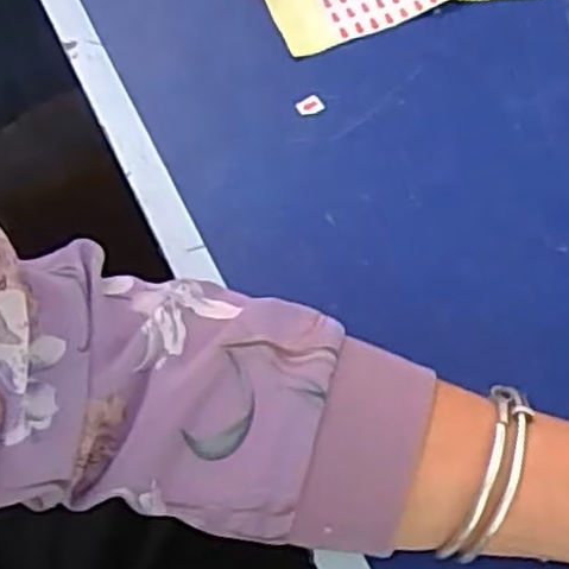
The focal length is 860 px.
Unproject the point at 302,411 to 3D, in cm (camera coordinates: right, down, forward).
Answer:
(0.7, 4.5, 31.5)

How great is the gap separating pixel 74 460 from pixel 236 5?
26.8cm

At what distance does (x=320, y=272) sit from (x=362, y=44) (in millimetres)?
136

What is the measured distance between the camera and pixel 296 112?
449 mm

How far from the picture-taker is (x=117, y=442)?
0.337m

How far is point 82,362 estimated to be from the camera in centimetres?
32.0

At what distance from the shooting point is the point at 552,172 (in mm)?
425

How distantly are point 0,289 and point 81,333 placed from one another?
0.118 feet

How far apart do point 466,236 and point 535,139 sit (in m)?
0.068

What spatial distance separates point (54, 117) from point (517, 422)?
45.4 centimetres

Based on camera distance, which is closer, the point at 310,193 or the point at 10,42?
the point at 310,193

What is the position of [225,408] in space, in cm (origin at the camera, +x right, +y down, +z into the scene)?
(-2.1, 4.4, 32.0)

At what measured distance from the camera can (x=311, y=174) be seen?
437 mm

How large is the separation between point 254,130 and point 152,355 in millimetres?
164

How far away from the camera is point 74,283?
33.3 cm

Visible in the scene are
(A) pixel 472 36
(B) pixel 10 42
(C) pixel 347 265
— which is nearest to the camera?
(C) pixel 347 265

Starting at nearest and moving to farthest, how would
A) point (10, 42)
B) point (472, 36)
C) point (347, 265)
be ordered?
1. point (347, 265)
2. point (472, 36)
3. point (10, 42)

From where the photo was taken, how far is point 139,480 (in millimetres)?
336

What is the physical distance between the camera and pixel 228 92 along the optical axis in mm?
457

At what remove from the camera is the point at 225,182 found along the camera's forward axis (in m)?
0.442

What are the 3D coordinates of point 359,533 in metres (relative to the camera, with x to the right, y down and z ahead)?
(0.029, 0.093, 0.328)

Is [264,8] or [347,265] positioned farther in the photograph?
[264,8]
